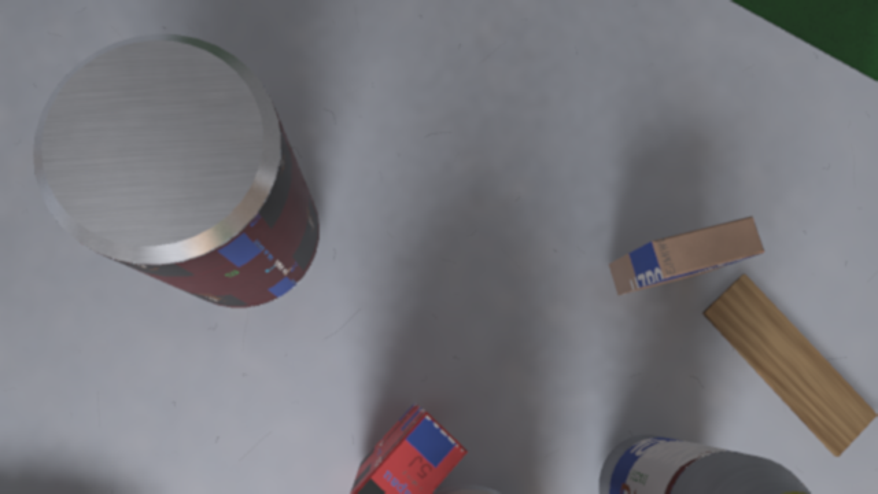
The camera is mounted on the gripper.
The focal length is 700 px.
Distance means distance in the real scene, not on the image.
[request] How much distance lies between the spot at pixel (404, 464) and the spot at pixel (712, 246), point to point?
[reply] 14.3 cm
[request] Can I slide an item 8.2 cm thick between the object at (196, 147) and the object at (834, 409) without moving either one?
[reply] yes
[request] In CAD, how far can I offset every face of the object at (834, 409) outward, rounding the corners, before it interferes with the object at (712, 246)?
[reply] 1.2 cm
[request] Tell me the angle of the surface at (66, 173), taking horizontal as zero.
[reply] 0°
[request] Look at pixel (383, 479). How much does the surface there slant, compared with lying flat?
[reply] 0°
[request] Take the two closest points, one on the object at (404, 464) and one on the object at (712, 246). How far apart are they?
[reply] 9.7 cm
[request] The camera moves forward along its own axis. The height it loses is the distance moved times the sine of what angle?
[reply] 78°
